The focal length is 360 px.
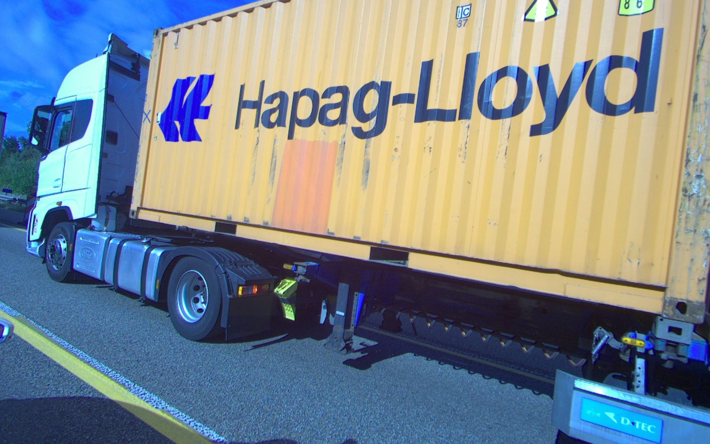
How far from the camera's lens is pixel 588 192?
2378mm

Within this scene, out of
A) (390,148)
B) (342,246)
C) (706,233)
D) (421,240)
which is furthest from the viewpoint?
(342,246)

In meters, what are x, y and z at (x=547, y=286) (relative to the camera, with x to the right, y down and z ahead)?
(1.29, 0.35, 2.47)

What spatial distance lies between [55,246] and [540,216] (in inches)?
287

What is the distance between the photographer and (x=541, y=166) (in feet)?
8.29

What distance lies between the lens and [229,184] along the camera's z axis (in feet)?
13.6

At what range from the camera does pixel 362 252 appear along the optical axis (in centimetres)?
321

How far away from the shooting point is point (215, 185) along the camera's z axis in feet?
14.0

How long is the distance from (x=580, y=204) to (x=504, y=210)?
467 mm

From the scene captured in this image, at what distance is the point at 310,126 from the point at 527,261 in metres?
2.30

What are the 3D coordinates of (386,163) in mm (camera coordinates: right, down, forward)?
(259, -565, 3127)

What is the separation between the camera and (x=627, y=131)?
2297 millimetres

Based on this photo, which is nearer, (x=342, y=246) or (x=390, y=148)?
(x=390, y=148)

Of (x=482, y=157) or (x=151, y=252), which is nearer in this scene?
(x=482, y=157)

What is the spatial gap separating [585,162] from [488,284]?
1.01m

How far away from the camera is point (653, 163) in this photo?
7.19ft

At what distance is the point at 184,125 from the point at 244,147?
4.06ft

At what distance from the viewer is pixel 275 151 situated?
380 cm

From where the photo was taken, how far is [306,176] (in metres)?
3.58

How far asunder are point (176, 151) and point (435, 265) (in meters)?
3.68

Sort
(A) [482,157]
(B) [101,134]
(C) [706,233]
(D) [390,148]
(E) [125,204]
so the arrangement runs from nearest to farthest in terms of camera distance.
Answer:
(C) [706,233]
(A) [482,157]
(D) [390,148]
(B) [101,134]
(E) [125,204]

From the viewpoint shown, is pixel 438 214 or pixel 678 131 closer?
pixel 678 131

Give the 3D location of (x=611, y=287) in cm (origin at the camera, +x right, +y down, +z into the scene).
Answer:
(160, 34, 229)
